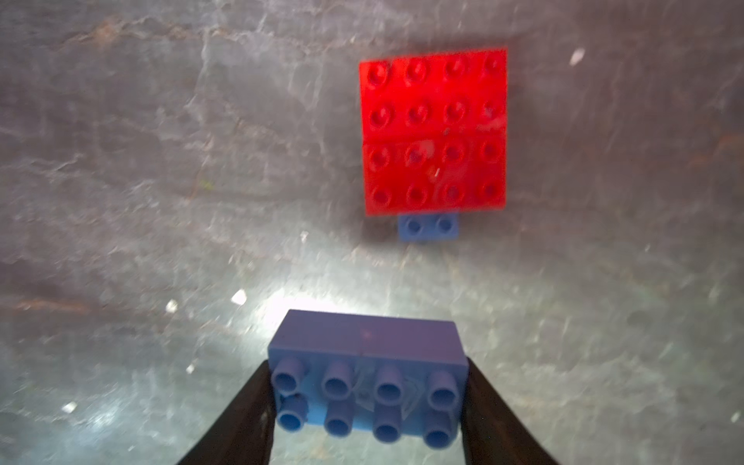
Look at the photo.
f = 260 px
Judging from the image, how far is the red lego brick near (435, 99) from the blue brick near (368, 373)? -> 10.5 centimeters
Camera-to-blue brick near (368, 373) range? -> 8.2 centimeters
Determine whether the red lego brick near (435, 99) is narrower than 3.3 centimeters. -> Nope
